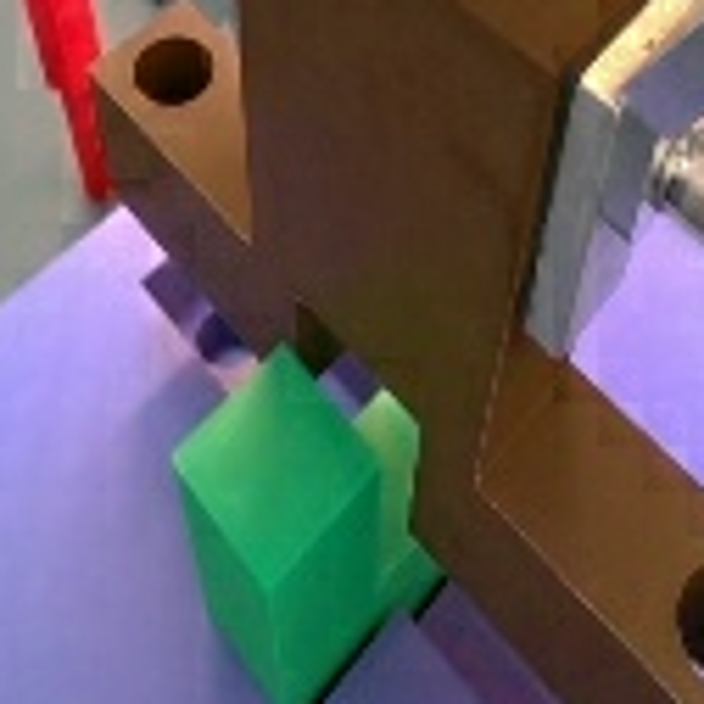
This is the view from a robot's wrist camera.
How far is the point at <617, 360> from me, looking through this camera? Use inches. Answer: 9.8 in
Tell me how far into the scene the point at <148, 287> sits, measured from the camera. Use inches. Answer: 10.4 in
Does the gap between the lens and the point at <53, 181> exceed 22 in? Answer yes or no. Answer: No
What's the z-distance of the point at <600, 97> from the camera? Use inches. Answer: 4.2 in
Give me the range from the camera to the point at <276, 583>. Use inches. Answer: 6.4 in
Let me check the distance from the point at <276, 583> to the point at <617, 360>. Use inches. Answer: 5.1 in
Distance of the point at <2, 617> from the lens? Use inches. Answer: 8.4 in
